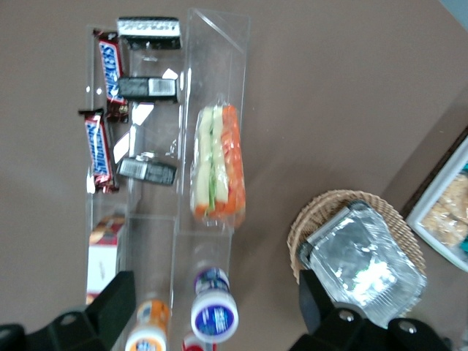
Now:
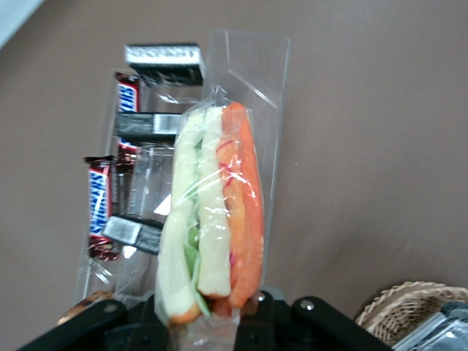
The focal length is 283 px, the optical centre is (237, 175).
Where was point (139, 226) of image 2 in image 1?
[145, 166]
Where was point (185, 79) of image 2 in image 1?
[166, 46]
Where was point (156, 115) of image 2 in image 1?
[149, 80]
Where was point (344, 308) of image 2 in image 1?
[288, 212]
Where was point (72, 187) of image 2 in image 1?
[65, 136]
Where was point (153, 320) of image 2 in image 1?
on the gripper
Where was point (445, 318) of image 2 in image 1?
[349, 210]
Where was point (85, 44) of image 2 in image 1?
out of view
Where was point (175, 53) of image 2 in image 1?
[159, 27]
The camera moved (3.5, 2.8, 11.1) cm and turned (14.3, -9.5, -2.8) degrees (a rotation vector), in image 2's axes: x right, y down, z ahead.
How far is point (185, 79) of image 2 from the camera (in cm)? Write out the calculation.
Match in image 1: (166, 46)
Lens distortion: small
Corrected for the turn = (166, 46) rotated by (-14.3, 9.5, 2.8) degrees = (222, 124)
Shift in y = 124 − 79 = 45 px
Pixels from centre = 124 − 175 = -51 px
Depth = (focal length × move down − pixels from centre × move ahead) ÷ shift = (283 × 2.8 − (-51) × 11.1) ÷ 45 = (792.4 − (-566.1)) ÷ 45 = 1358.5 ÷ 45 = 30.2 cm
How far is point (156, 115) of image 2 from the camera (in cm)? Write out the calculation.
Match in image 1: (149, 80)
Lens distortion: small
Corrected for the turn = (149, 80) rotated by (-14.3, 9.5, 2.8) degrees = (204, 153)
Shift in x = 204 − 156 = 48 px
Pixels from centre = 204 − 237 = -33 px
Depth = (focal length × move right − pixels from centre × move ahead) ÷ shift = (283 × 3.5 − (-33) × 11.1) ÷ 48 = (990.5 − (-366.3)) ÷ 48 = 1356.8 ÷ 48 = 28.3 cm
